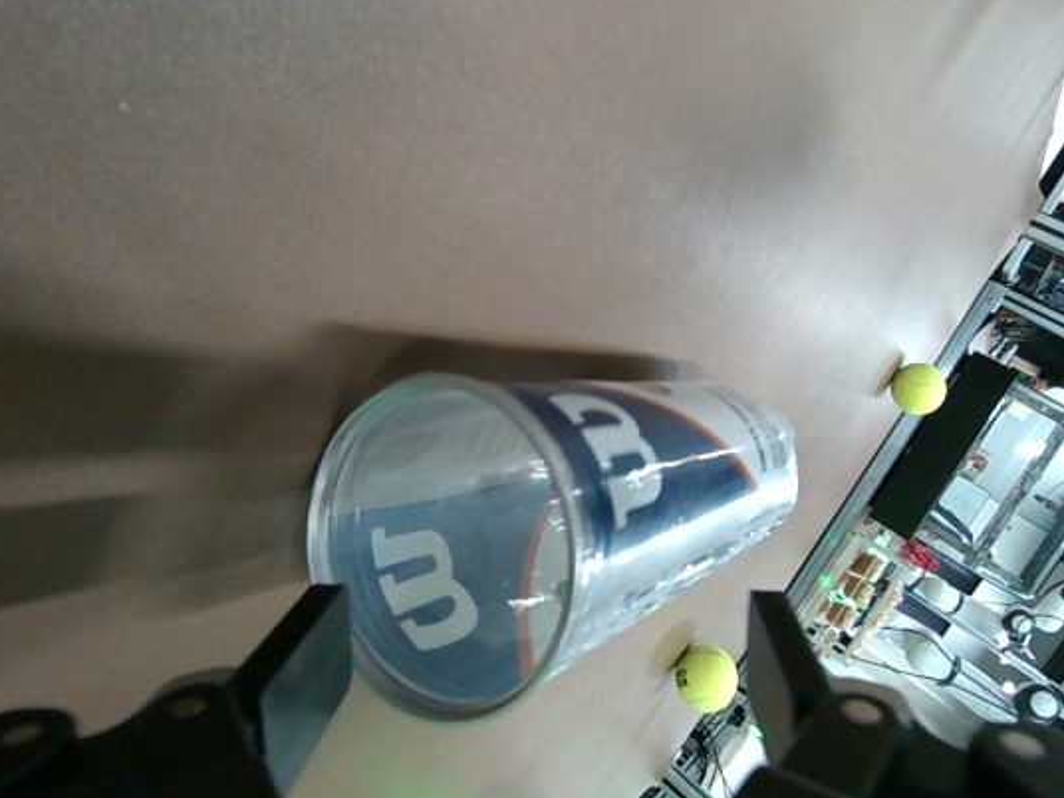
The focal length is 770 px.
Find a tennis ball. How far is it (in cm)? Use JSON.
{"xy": [703, 669], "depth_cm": 81.7}
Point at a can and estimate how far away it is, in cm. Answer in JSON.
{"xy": [501, 525], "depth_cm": 20.2}
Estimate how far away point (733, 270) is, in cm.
33.7
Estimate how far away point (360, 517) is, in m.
0.189
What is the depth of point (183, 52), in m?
0.113
